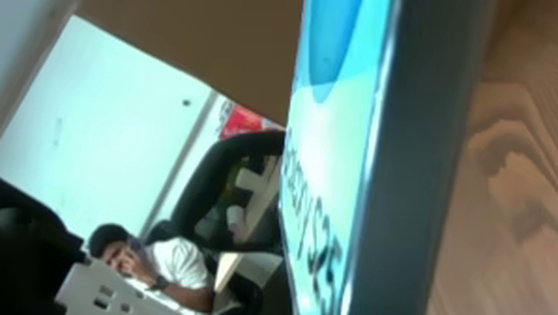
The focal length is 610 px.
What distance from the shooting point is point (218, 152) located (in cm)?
142.8

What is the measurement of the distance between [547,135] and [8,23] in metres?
0.52

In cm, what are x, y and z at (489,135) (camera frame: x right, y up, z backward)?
(24.9, 2.5, -71.0)

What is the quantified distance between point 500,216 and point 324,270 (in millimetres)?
598

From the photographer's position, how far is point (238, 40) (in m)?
0.83

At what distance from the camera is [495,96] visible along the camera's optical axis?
0.74 m

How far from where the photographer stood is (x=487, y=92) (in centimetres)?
76.5

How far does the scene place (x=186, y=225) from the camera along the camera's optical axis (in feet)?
5.18

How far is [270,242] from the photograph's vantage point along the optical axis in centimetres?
183.4

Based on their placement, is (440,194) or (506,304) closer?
(440,194)

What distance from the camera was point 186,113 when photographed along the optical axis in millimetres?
2556

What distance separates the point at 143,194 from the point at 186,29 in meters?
1.91

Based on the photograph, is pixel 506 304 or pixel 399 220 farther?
pixel 506 304

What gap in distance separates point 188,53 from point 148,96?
1722 millimetres

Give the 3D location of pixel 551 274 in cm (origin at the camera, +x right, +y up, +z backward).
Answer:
(23.2, -9.9, -50.4)

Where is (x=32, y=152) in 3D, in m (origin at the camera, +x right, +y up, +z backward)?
(-1.034, 0.018, -2.585)

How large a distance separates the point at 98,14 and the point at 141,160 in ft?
5.94

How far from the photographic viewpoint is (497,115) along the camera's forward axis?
0.72 metres

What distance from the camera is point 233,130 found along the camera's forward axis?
235.8cm

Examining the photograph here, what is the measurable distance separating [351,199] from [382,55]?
0.043 ft
